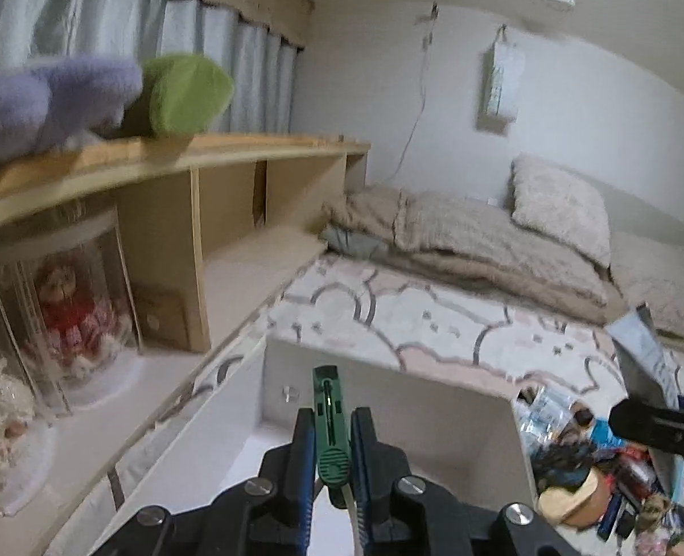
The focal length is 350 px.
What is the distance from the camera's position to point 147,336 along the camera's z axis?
446 mm

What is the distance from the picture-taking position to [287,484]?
73 mm

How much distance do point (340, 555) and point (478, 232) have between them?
2.759 ft

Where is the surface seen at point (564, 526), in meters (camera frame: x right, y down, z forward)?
(0.272, 0.278, 0.273)

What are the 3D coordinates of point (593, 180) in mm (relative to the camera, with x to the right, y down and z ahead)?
(965, -421, 1070)

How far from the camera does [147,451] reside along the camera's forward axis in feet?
0.95

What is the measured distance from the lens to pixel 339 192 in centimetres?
101.5

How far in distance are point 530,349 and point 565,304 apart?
29.5 cm

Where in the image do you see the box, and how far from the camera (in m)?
(426,412), 0.332 m

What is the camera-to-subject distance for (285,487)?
0.07 m

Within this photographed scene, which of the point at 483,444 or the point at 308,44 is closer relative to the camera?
the point at 483,444

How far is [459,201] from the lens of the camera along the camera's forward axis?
1.01 meters

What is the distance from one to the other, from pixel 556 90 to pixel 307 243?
1.10m

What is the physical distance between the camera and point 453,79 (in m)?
1.10

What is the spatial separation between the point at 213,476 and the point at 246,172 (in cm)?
85.0

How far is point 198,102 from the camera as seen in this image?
0.960 feet

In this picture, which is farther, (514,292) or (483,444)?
(514,292)

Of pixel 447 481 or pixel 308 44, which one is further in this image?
pixel 308 44
